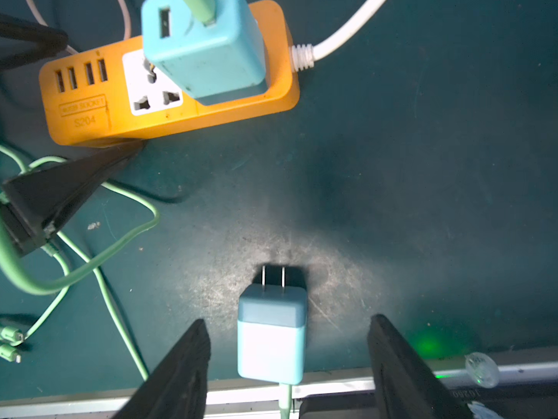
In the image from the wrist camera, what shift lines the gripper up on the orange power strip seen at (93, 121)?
Left: 11.7 centimeters and up: 5.2 centimeters
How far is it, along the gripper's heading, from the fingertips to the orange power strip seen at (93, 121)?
9.5 centimeters
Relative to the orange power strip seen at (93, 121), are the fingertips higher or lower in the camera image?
Lower
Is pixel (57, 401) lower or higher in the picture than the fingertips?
Lower
